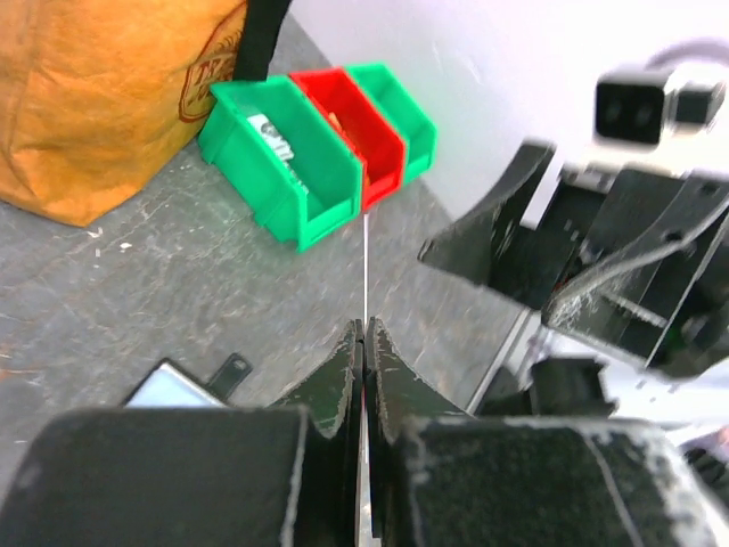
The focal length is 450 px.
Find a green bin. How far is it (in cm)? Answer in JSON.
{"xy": [302, 210], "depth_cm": 44.7}
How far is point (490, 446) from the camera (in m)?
0.032
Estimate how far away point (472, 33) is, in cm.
67.5
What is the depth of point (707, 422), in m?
0.429
